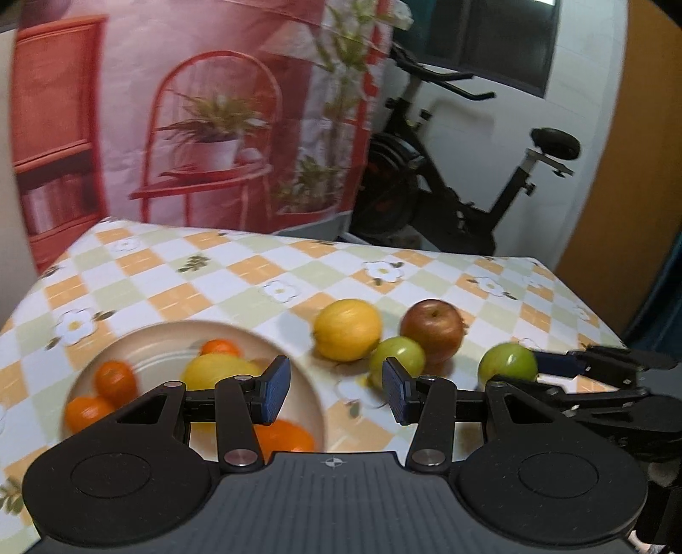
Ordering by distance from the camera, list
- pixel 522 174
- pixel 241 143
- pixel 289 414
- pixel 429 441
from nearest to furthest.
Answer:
pixel 429 441 → pixel 289 414 → pixel 241 143 → pixel 522 174

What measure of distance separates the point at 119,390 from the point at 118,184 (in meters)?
0.595

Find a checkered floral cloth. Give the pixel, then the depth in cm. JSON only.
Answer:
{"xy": [263, 273], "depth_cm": 37.8}

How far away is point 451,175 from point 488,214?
385 millimetres

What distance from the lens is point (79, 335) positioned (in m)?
0.228

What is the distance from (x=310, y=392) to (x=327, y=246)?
28.4 cm

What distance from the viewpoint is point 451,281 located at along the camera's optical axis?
0.453m

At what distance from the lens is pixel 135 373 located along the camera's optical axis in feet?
0.676

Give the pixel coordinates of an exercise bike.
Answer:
[442,215]

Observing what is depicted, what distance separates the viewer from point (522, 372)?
187mm

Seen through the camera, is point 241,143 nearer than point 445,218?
Yes

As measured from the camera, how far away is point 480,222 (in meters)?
1.166

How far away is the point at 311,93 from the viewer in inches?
35.38

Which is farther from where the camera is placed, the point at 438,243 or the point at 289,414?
the point at 438,243

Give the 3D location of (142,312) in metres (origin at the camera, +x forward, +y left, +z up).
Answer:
(0.277, 0.200, -0.035)

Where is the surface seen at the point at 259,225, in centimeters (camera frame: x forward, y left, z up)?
(101.1, 26.3, 16.9)

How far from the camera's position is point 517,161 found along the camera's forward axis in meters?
1.206

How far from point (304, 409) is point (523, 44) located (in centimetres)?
174.9

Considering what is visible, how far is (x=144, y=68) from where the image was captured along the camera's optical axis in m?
0.472
